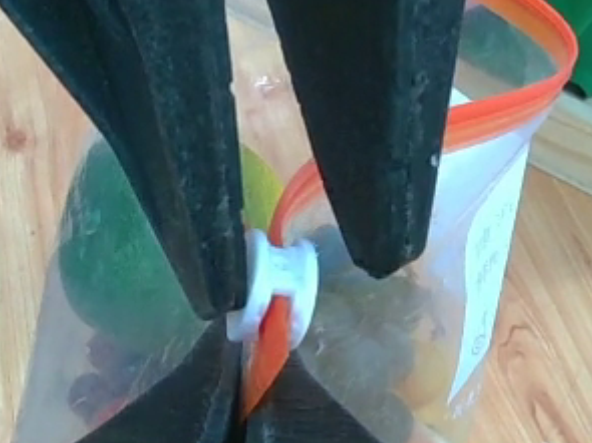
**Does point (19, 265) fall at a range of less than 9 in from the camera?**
No.

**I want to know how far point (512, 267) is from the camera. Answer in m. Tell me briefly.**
From where the picture was taken, point (512, 267) is about 0.470 m away.

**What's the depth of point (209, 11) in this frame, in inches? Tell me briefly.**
The estimated depth of point (209, 11) from the camera is 3.2 in.

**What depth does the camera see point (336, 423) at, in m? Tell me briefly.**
Point (336, 423) sits 0.089 m from the camera.

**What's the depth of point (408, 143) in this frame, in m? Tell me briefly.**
The camera sees point (408, 143) at a depth of 0.099 m.

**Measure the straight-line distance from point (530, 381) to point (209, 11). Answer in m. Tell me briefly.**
The estimated distance from point (209, 11) to point (530, 381) is 0.391 m.

